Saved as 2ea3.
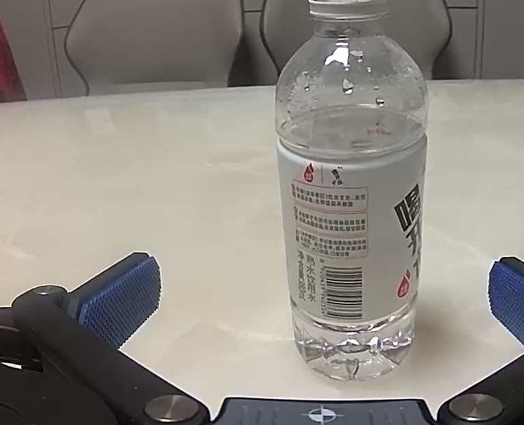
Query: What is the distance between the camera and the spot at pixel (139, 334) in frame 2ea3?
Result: It's about 26.9 centimeters away.
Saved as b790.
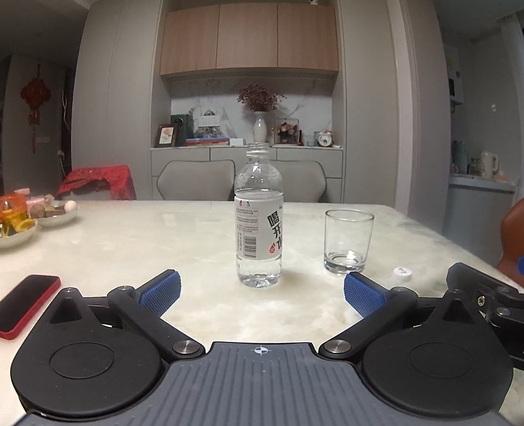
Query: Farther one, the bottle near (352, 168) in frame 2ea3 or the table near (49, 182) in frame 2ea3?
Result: The table lies farther out.
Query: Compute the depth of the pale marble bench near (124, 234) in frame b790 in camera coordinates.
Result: Around 50.5 centimeters.
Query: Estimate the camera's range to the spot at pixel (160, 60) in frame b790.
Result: Its depth is about 147.2 centimeters.
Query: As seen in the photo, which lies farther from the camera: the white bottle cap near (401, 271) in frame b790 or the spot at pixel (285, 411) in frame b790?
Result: The white bottle cap near (401, 271) in frame b790 is further.
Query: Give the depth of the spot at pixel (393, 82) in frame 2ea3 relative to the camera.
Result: I'd estimate 16.7 centimeters.
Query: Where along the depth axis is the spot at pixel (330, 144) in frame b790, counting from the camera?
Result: Estimated at 161.7 centimeters.
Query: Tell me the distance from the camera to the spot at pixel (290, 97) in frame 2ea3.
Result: Its depth is about 17.4 centimeters.
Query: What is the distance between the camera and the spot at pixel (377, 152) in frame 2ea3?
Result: Its depth is about 17.0 centimeters.
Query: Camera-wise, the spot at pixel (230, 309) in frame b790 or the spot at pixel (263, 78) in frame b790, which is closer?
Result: Going with the spot at pixel (230, 309) in frame b790.
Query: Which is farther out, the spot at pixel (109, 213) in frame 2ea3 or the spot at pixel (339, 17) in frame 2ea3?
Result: The more distant is the spot at pixel (109, 213) in frame 2ea3.
